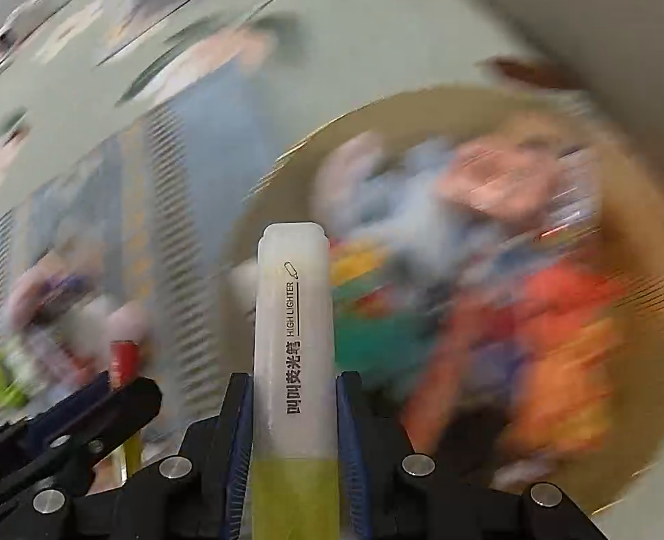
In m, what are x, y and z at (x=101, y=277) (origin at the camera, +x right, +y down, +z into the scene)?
(-0.212, 0.007, 0.349)

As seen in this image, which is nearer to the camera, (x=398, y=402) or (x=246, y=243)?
(x=398, y=402)

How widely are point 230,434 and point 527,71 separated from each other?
37.9cm

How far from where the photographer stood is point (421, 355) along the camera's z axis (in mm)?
211

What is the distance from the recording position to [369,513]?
0.232 feet

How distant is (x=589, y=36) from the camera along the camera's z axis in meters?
0.265

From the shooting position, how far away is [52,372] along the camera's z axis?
31.6cm

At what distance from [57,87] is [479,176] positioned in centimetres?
65.2

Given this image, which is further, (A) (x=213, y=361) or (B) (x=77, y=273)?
(B) (x=77, y=273)

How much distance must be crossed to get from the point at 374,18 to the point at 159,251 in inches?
13.11

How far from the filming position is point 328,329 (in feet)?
0.441

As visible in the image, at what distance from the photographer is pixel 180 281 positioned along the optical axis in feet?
1.071

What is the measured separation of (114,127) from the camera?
43.6 centimetres

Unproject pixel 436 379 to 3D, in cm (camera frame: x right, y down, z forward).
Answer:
(5.3, 5.5, 20.4)

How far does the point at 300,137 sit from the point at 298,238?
0.738ft

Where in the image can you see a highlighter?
(292, 396)

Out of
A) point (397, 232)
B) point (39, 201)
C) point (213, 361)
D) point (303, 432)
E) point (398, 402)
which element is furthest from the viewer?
point (39, 201)

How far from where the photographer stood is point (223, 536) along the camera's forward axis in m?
0.064
